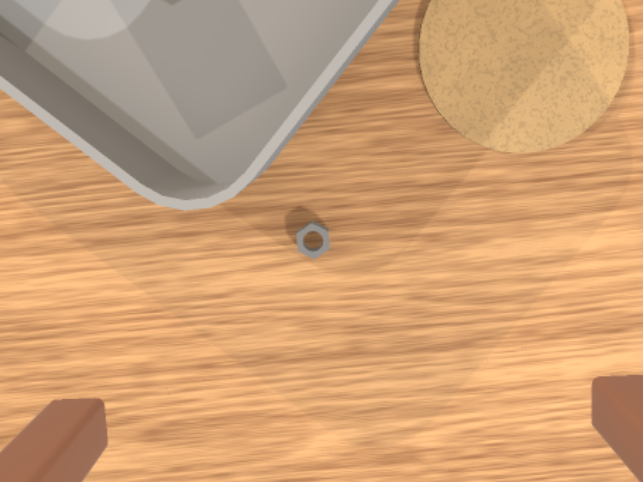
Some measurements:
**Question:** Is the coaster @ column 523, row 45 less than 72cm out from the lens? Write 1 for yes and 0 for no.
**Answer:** 1

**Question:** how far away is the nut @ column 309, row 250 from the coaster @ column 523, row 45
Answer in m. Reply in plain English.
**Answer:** Measured in 3D, the distance from the coaster @ column 523, row 45 to the nut @ column 309, row 250 is 0.146m.

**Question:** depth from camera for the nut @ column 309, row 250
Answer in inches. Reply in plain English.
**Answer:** The camera is separated from the nut @ column 309, row 250 by 13.9in.

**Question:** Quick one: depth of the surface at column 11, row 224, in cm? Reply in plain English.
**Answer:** The surface at column 11, row 224 is at a depth of 36.2cm.

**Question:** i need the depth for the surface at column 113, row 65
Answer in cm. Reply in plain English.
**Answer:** Relative to the camera, the surface at column 113, row 65 sits at a depth of 34.2cm.

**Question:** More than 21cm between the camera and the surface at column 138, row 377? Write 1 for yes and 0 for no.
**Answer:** 1

